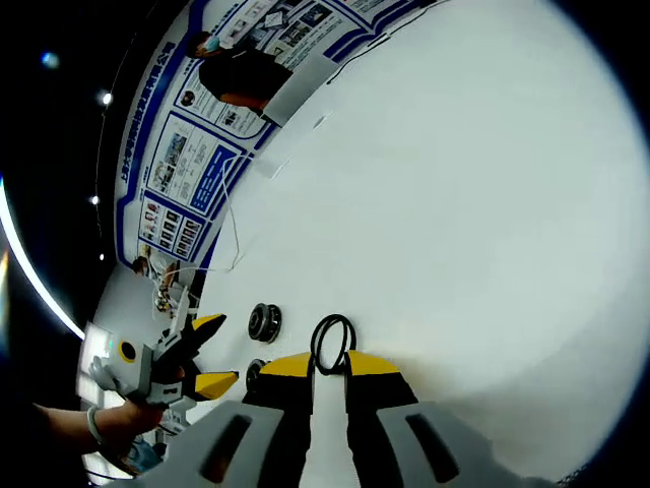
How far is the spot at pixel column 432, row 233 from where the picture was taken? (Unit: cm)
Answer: 12.5 centimeters
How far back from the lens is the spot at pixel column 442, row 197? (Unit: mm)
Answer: 128 millimeters
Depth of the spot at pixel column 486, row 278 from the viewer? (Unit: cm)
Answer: 8.8 centimeters
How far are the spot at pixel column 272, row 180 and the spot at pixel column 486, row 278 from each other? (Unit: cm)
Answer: 51.9 centimeters
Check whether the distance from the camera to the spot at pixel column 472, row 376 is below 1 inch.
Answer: no
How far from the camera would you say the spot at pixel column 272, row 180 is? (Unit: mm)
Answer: 514 millimeters
